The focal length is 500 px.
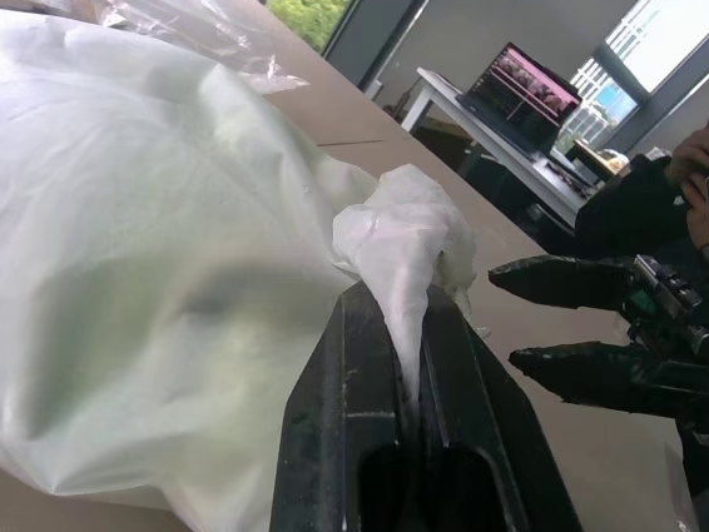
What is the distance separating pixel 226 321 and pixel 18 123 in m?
0.066

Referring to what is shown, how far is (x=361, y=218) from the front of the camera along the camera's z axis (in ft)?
0.322

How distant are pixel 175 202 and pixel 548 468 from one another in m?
0.080

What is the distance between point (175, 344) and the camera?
3.45 inches

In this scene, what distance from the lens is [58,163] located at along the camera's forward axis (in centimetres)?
9.8

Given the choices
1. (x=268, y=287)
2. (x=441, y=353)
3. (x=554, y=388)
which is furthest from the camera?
(x=554, y=388)

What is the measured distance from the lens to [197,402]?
8.3 cm

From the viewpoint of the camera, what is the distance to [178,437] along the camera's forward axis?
80 mm

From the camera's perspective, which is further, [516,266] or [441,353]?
[516,266]

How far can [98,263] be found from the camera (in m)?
0.090

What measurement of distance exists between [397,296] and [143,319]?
0.048 m

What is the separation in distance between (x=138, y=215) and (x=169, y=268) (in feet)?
0.041

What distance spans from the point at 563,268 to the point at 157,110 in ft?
0.619

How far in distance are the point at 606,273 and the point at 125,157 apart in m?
0.215

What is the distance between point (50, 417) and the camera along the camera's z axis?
3.16 inches

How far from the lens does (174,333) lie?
0.089 metres

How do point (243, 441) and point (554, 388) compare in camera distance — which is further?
point (554, 388)

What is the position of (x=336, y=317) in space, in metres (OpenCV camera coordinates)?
(-0.003, 0.008, 0.073)

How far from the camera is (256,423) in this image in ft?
0.274

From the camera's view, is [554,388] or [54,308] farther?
[554,388]

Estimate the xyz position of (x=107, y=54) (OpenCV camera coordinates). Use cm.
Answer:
(-7.5, -6.5, 14.8)

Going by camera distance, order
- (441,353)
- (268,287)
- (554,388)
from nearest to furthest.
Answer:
1. (441,353)
2. (268,287)
3. (554,388)

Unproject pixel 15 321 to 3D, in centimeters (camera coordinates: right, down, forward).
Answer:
(-5.8, 0.9, 8.3)
